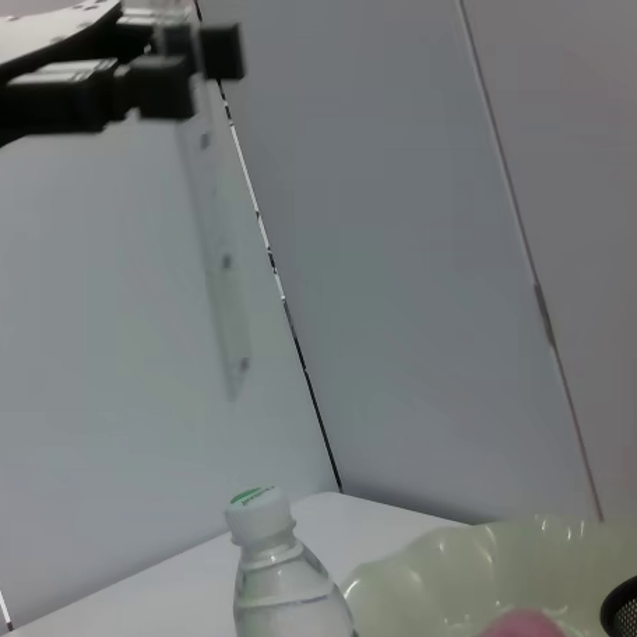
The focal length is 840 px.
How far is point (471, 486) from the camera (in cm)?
77.8
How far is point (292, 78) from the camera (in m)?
0.834
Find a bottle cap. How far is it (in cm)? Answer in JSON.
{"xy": [256, 513], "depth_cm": 40.8}
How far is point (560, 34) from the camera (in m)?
0.538
